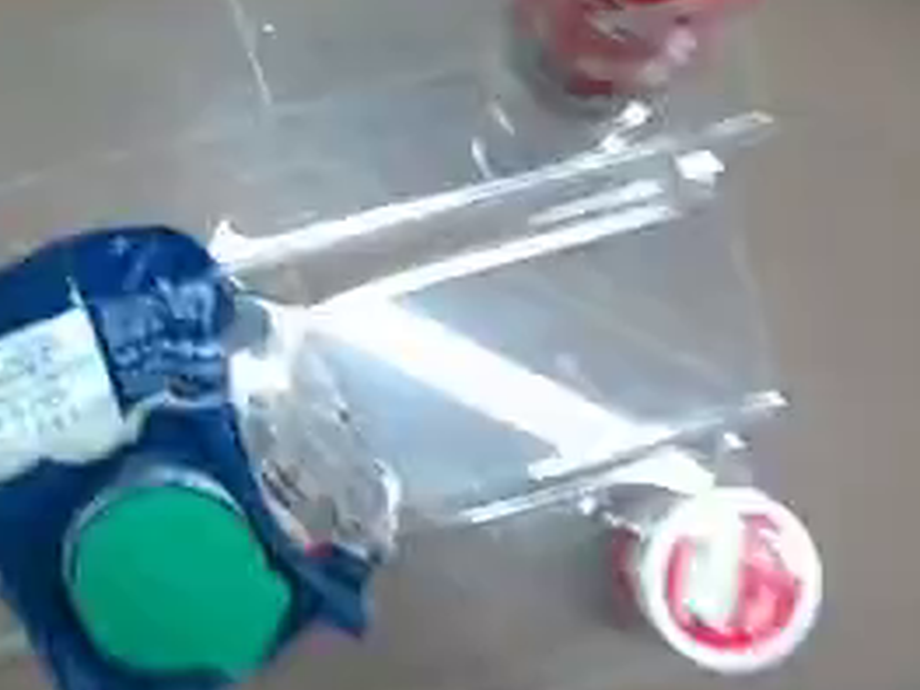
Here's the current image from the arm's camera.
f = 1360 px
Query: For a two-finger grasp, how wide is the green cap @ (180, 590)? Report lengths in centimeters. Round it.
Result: 4 centimeters
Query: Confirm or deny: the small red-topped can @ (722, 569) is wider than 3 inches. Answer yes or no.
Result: No
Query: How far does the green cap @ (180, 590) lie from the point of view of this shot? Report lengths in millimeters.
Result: 224 millimeters
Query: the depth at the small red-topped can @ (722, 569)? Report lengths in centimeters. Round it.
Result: 41 centimeters
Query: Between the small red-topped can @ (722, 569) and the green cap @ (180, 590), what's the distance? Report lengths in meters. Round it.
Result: 0.22 meters
